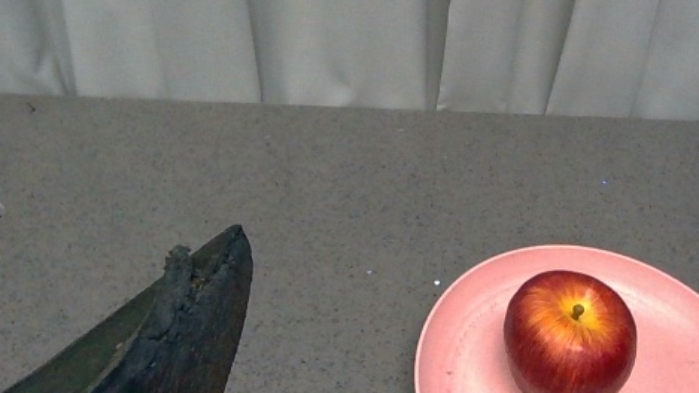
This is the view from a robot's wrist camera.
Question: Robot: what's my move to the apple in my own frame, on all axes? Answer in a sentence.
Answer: Move the gripper 2.6 in to the right, 7.9 in down and 6.2 in forward.

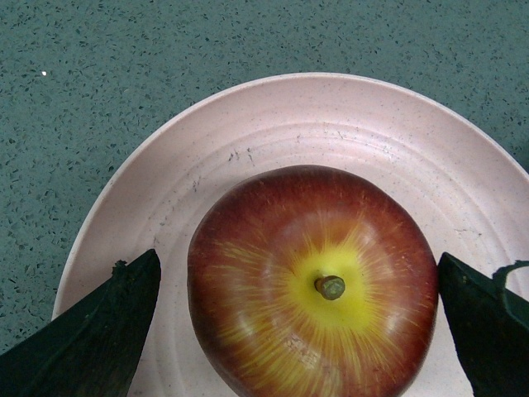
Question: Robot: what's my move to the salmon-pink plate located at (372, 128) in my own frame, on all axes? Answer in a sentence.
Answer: Move the gripper 1.8 in to the right, 0.6 in up and 3.4 in forward.

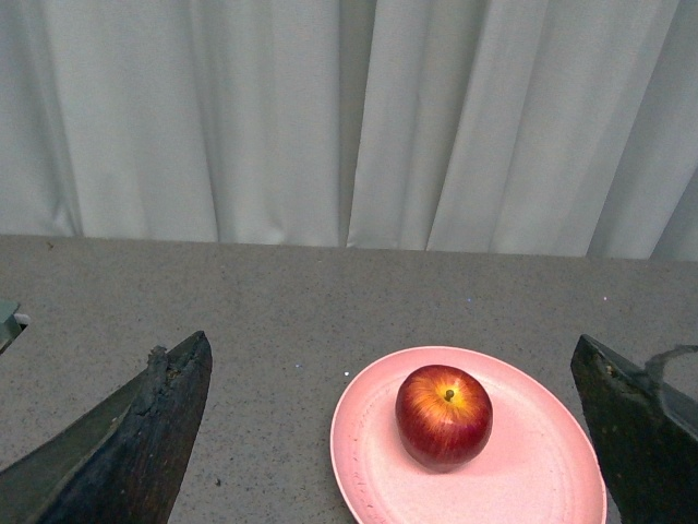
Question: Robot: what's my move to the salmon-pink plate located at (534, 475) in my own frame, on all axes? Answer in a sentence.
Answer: Move the gripper 5.9 in to the right, 10.7 in down and 6.0 in forward.

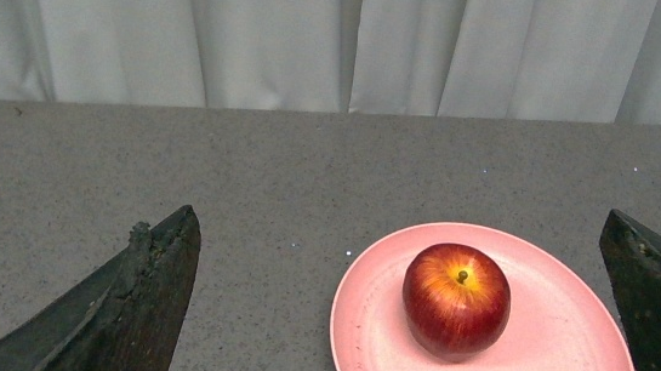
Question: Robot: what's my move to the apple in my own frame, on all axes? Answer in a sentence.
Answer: Move the gripper 2.5 in to the right, 7.9 in down and 6.2 in forward.

